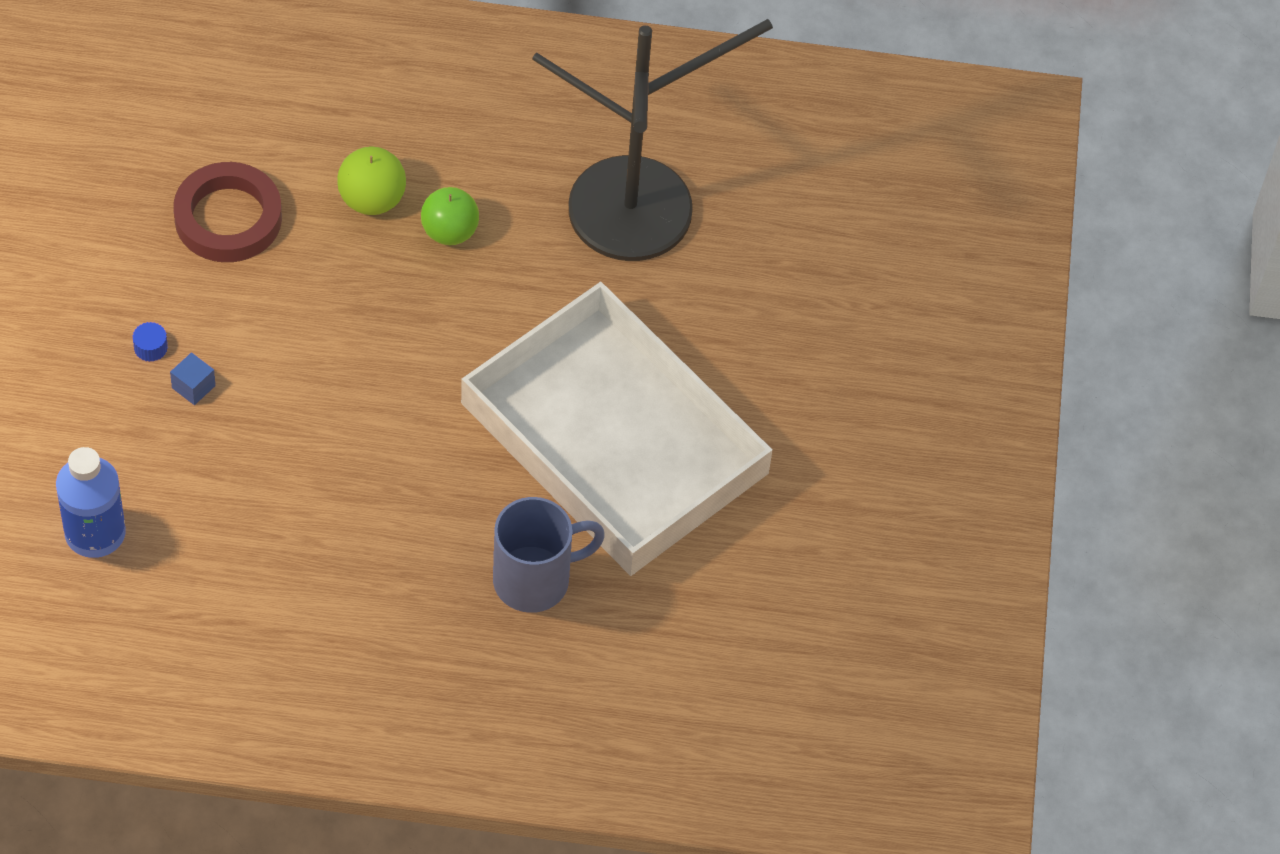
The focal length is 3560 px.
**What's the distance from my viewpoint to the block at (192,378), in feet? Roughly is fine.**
12

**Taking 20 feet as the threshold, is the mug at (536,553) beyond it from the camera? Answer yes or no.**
no

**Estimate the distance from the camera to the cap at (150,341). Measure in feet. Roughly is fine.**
12

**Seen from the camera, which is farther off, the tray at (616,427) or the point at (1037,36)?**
point at (1037,36)

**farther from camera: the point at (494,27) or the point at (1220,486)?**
point at (1220,486)

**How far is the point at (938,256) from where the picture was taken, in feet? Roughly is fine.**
12

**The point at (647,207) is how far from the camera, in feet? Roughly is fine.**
12

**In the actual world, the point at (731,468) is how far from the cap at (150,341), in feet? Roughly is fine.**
2

